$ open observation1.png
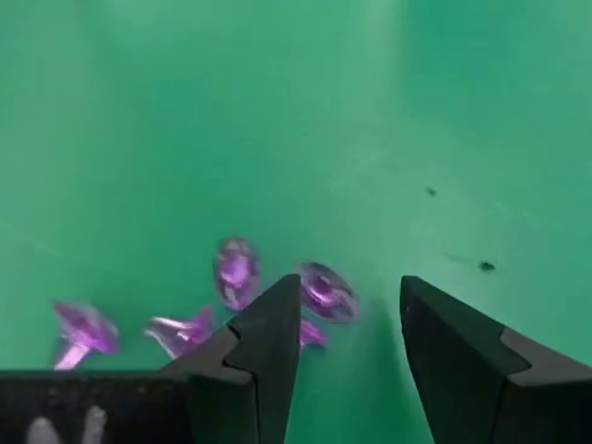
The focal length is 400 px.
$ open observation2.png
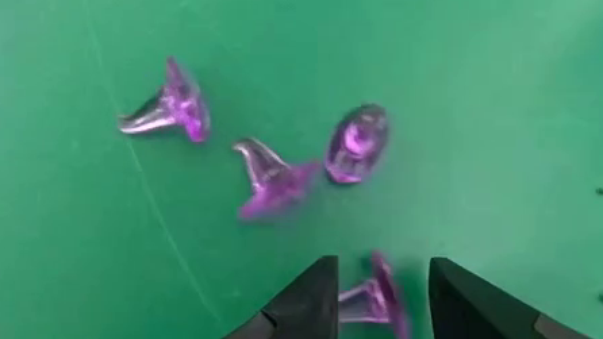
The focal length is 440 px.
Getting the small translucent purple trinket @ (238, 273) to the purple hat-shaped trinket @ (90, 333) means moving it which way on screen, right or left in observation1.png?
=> left
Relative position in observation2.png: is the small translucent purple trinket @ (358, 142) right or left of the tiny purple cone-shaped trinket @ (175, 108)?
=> right
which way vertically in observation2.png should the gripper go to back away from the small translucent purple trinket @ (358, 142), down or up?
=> down
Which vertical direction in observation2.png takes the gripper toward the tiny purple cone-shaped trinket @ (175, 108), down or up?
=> up
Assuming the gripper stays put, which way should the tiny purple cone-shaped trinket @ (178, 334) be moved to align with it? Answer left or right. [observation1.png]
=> right
